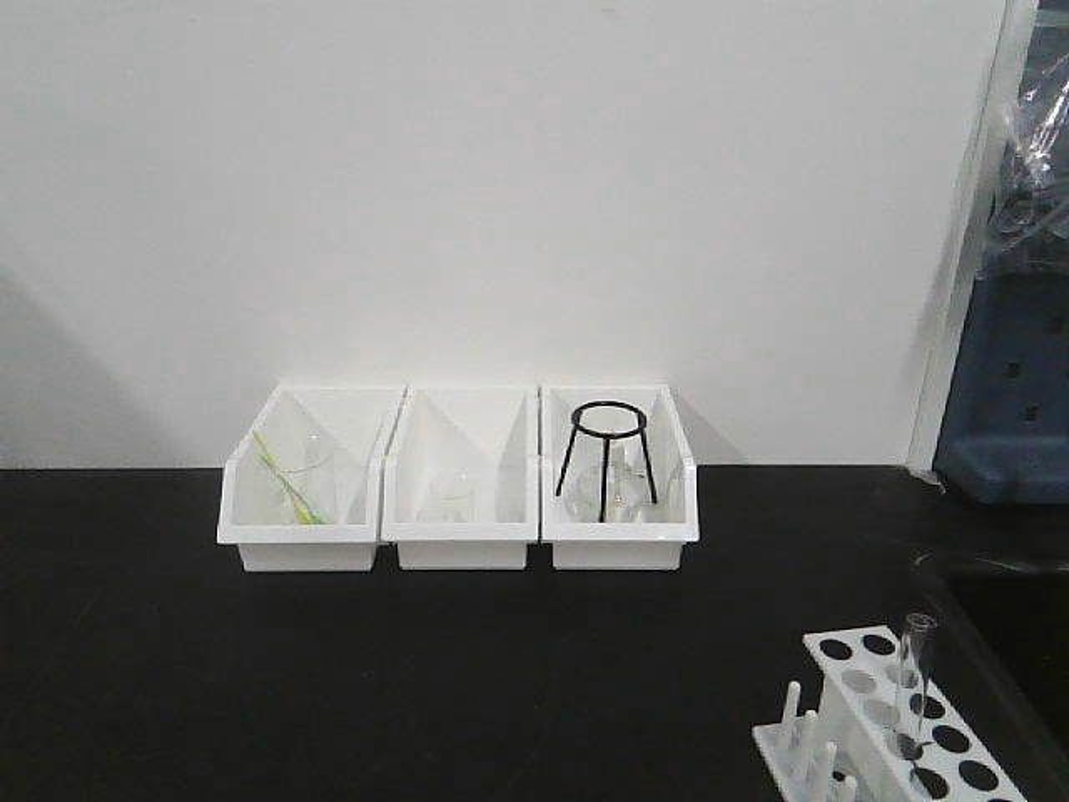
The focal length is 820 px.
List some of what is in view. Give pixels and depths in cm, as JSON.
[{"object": "small clear glass beaker", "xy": [453, 488], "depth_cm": 97.2}, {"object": "clear glass flask", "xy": [625, 487], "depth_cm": 91.3}, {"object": "clear plastic bag of pegs", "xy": [1026, 239], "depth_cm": 82.3}, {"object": "clear beaker with yellow stick", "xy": [306, 478], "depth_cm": 99.4}, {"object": "grey pegboard drying rack", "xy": [1004, 435], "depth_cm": 98.2}]
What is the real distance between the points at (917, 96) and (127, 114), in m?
0.829
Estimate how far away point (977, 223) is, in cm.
89.4
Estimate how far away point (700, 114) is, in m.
0.865
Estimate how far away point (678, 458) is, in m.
0.845
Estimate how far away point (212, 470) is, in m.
1.036
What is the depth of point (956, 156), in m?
0.882
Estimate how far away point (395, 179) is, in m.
0.889
